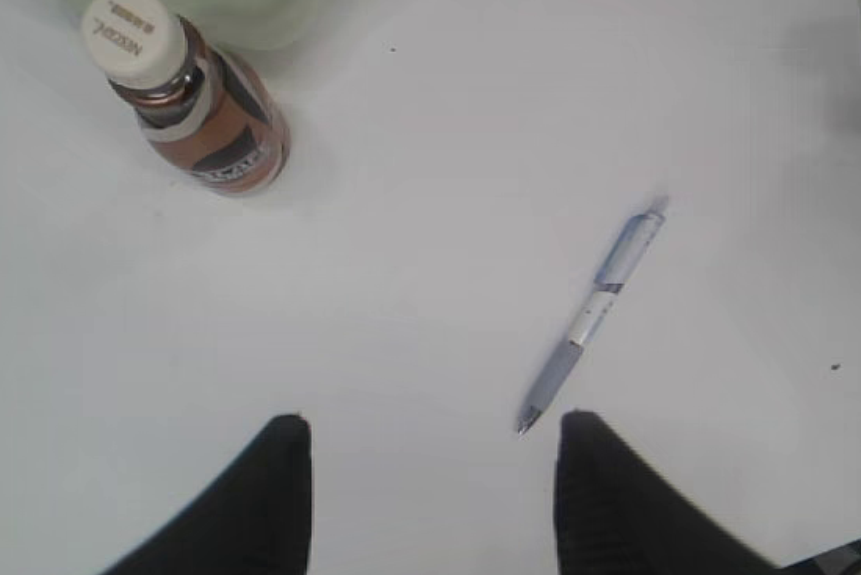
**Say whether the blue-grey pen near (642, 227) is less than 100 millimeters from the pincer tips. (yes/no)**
no

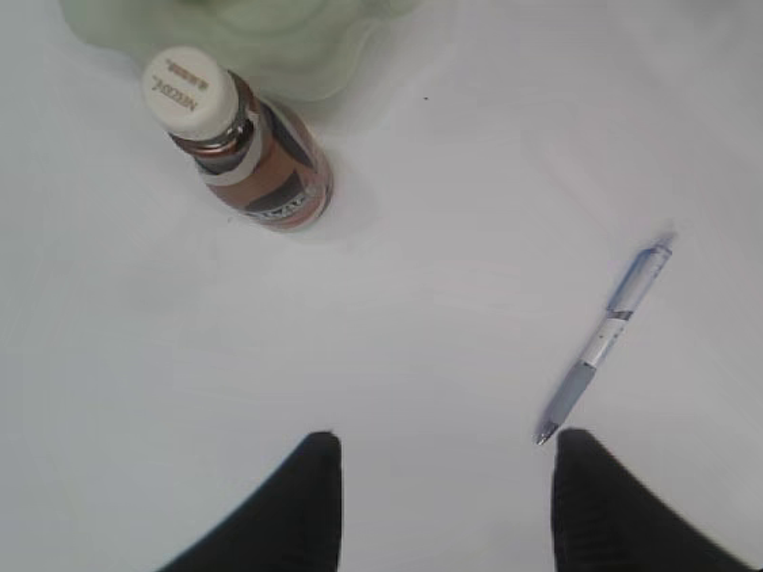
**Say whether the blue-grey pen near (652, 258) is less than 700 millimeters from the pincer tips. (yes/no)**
yes

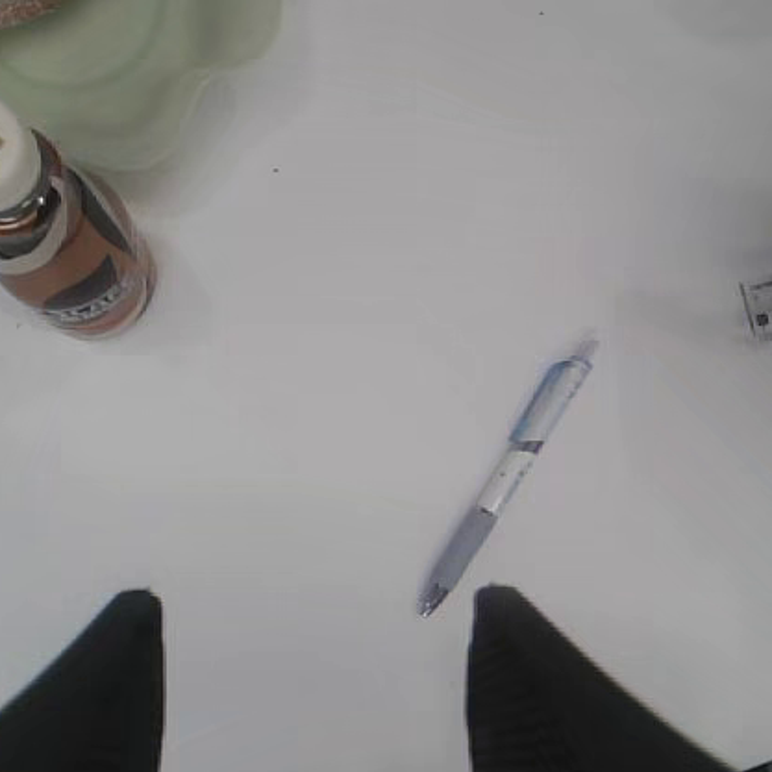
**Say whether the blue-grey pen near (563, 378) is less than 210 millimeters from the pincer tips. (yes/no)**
no

